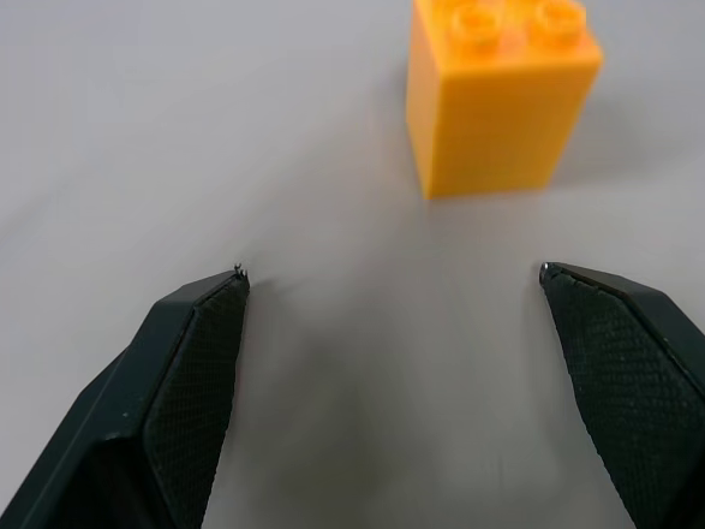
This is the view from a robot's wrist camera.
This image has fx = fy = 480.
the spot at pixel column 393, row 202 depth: 114 millimeters
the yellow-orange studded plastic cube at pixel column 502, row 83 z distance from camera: 87 millimeters
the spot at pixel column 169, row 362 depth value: 64 millimeters
